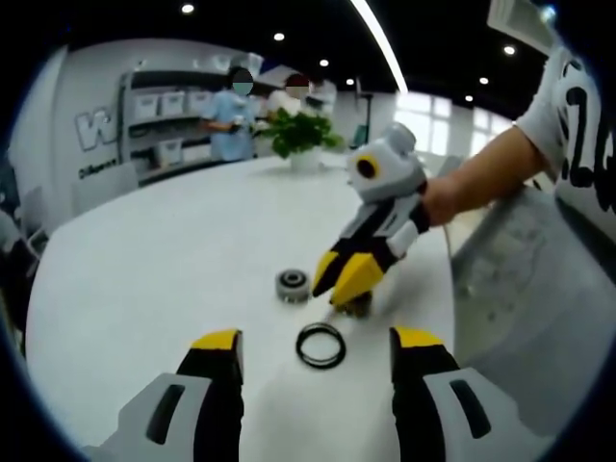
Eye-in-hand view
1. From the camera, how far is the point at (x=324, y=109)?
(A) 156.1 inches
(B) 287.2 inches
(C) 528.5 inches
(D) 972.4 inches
A
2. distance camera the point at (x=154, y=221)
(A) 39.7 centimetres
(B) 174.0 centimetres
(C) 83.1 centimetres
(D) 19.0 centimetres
A
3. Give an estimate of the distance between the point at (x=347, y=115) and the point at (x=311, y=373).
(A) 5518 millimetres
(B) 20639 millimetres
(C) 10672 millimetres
A
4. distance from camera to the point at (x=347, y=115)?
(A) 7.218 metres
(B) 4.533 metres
B
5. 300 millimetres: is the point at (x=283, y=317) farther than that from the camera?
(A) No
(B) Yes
A
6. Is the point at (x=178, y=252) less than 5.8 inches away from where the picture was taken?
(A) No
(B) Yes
A
